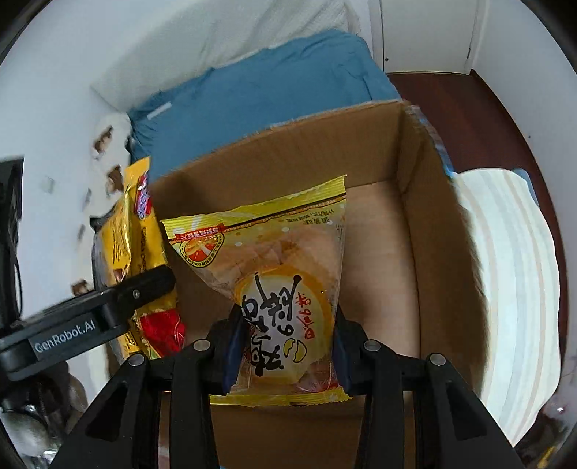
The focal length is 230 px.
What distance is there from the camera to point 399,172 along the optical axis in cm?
18.5

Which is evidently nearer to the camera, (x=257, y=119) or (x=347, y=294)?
(x=347, y=294)

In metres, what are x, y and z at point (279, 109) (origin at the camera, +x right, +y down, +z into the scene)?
(-0.031, -0.453, 0.724)

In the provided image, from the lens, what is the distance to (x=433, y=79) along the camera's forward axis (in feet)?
3.347

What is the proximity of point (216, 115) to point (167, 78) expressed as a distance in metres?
0.585

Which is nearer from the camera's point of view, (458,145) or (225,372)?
(225,372)

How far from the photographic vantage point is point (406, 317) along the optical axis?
0.575 ft

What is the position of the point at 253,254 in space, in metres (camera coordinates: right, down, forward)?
(-0.017, 0.010, 0.111)

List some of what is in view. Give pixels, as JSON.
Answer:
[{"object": "noodle packet", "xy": [141, 252]}, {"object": "clear yellow-trimmed pastry packet", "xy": [280, 284]}]

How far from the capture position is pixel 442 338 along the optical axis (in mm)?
124

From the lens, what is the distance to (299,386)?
0.095m

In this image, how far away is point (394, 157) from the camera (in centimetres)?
17.5

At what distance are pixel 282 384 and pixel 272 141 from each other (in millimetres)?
155

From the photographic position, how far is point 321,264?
10.4cm

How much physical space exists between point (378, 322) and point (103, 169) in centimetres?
129.2

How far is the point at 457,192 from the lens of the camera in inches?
3.83

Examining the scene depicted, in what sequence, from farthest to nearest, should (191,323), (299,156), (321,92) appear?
1. (321,92)
2. (191,323)
3. (299,156)

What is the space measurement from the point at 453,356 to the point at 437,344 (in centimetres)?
3.1
